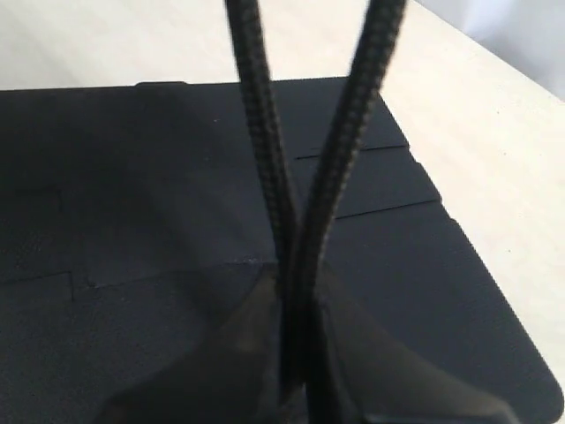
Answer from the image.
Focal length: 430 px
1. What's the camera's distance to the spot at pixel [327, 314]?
3.4 inches
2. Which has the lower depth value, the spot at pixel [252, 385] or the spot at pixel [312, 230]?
the spot at pixel [252, 385]
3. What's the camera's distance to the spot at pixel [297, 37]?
15.1 inches
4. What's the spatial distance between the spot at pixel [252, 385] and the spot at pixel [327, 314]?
1.2 inches
